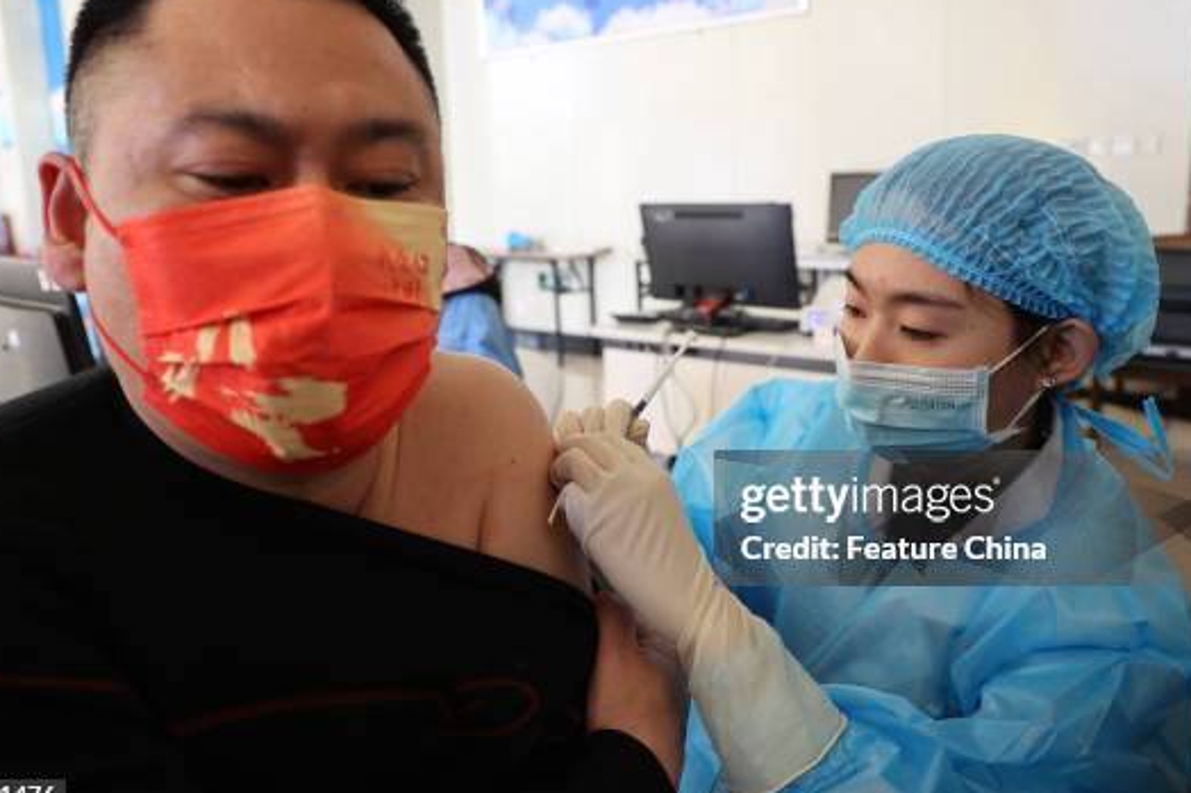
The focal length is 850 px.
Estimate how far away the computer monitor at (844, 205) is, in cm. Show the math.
Endpoints: (872, 170), (828, 242)
Real size ≈ 46.1 cm
Apparent size = √((872 − 828)² + (242 − 170)²) = 84 px
Depth = focal length × real size ÷ apparent size = 850 × 46.1 ÷ 84 = 466.5 cm
